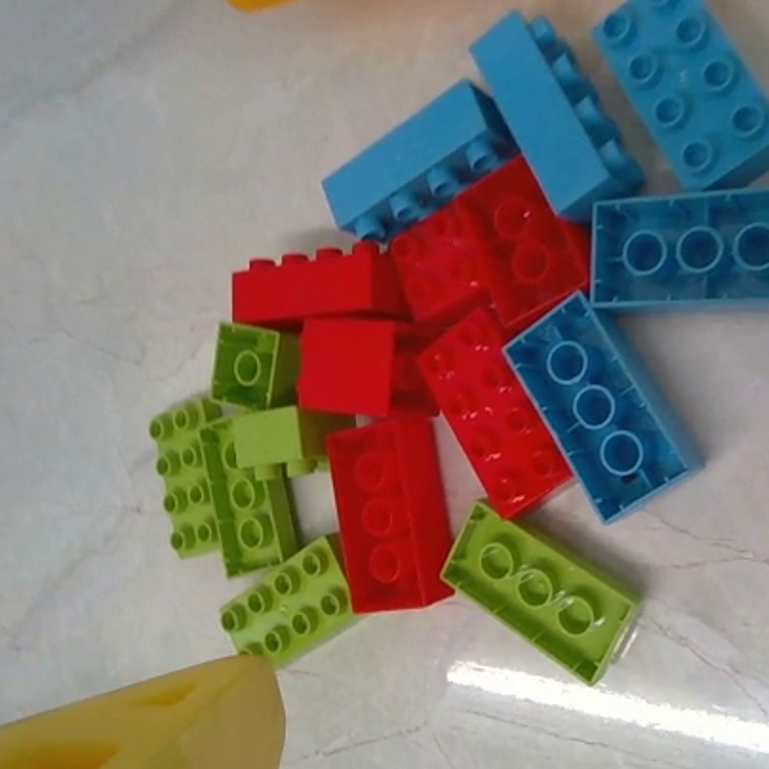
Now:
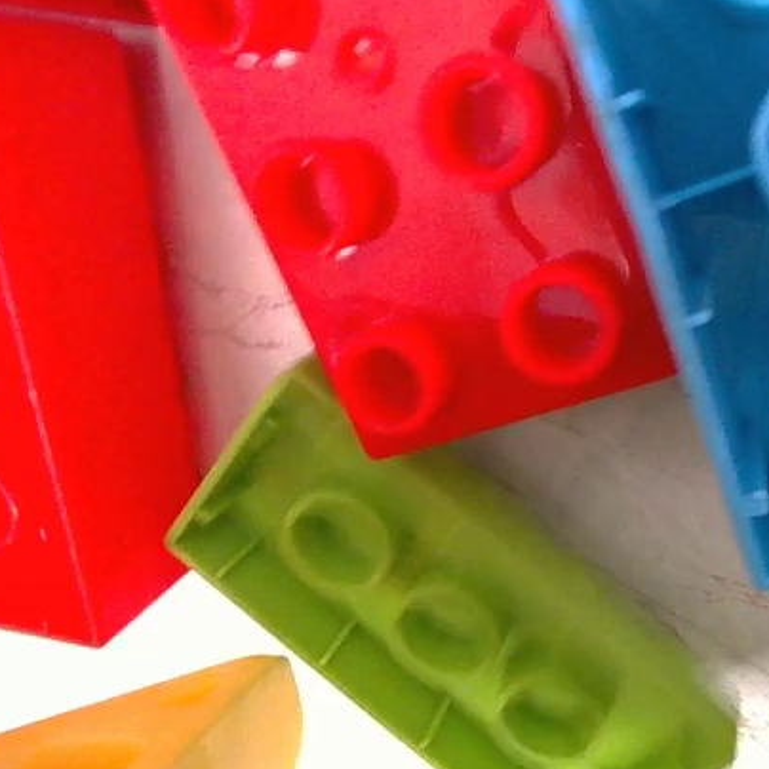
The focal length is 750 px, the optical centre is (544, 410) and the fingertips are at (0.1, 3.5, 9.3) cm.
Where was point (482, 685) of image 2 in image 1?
[551, 610]
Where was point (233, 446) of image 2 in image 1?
[460, 534]
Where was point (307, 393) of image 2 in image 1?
[480, 507]
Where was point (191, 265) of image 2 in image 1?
[448, 486]
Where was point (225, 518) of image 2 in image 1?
[458, 564]
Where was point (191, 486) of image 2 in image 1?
[448, 551]
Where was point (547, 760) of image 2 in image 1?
[579, 637]
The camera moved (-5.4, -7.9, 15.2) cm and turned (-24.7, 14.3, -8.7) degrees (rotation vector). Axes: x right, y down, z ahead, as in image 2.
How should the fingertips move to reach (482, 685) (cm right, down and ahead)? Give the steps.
In image 1: (551, 610)
Lens distortion: small
Corrected for the turn = (551, 610) rotated by (24.7, -14.3, 8.7) degrees = (354, 265)
Shift in y = 265 - 685 = -420 px
Pixels from centre = 265 - 410 = -145 px
Depth = (focal length * move down - pixels from centre * move ahead) / shift = (750 * (-7.9) - (-145) * 15.2) / (-420) = (-5925 - (-2204)) / (-420) = -3721 / (-420) = 8.9 cm
Right of the camera = (x - centre x) * depth / focal length = (482 - 544) * 8.9 / 750 = -0.7 cm
Down from the camera = (y - centre y) * depth / focal length = (685 - 410) * 8.9 / 750 = 3.3 cm
Offset = (right, down, depth) - fingertips = (-0.7, 3.3, 8.9) - (0.1, 3.5, 9.3) = (-0.8, -0.2, -0.4) cm
Is that point where the fingertips would close? yes
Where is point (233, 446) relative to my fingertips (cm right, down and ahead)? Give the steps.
In image 1: (460, 534)
Lens distortion: small
Corrected for the turn = (460, 534) rotated by (24.7, -14.3, 8.7) degrees = (260, 170)
Shift in y = 170 - 446 = -276 px
Pixels from centre = 170 - 410 = -240 px
Depth = (focal length * move down - pixels from centre * move ahead) / shift = (750 * (-7.9) - (-240) * 15.2) / (-276) = (-5925 - (-3648)) / (-276) = -2277 / (-276) = 8.2 cm
Right of the camera = (x - centre x) * depth / focal length = (233 - 544) * 8.2 / 750 = -3.4 cm
Down from the camera = (y - centre y) * depth / focal length = (446 - 410) * 8.2 / 750 = 0.4 cm
Offset = (right, down, depth) - fingertips = (-3.4, 0.4, 8.2) - (0.1, 3.5, 9.3) = (-3.5, -3.1, -1.1) cm
Is that point where the fingertips would close? no
